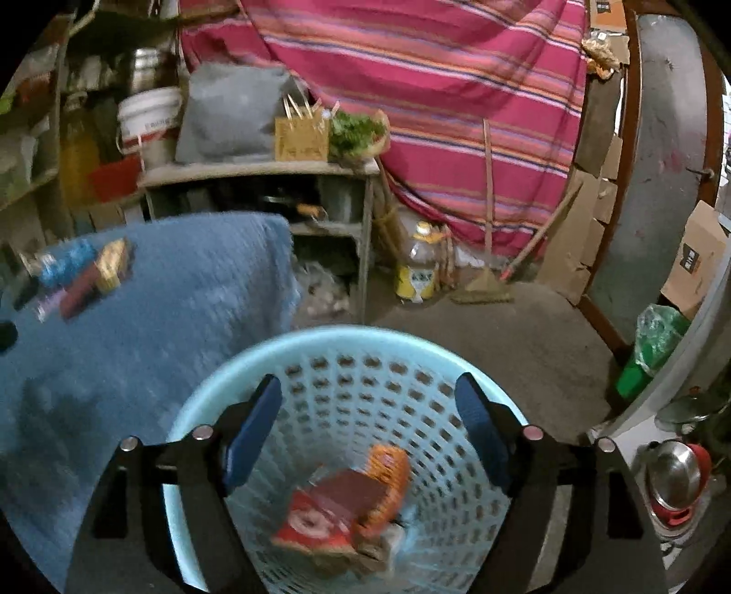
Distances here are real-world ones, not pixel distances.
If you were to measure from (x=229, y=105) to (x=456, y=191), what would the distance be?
95.2 centimetres

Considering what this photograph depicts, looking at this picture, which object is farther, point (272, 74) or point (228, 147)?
point (228, 147)

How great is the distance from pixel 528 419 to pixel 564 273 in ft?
3.091

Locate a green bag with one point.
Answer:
(658, 338)

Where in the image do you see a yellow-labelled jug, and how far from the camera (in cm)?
(418, 270), 103.3 cm

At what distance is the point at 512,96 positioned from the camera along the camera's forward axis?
2.851ft

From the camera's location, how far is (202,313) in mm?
240

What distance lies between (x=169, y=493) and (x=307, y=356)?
15.6cm

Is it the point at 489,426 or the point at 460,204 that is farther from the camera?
the point at 460,204

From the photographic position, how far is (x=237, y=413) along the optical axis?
82 millimetres

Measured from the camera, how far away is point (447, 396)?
228 mm

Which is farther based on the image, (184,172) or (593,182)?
(593,182)

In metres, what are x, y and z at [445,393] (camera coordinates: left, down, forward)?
(-0.069, 0.081, 0.229)

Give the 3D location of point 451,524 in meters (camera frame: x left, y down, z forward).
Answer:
(-0.082, 0.218, 0.199)

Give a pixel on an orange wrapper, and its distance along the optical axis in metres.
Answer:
(389, 475), 0.244 metres

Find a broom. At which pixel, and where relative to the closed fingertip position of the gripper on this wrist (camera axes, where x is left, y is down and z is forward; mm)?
[484, 283], offset (-532, -110, 1069)

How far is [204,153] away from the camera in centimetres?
74.8

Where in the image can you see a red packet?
[329, 511]

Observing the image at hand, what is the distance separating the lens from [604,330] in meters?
1.012

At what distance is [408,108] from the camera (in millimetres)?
909

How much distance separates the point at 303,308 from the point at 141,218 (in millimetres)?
668

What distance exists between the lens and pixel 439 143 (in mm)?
1013
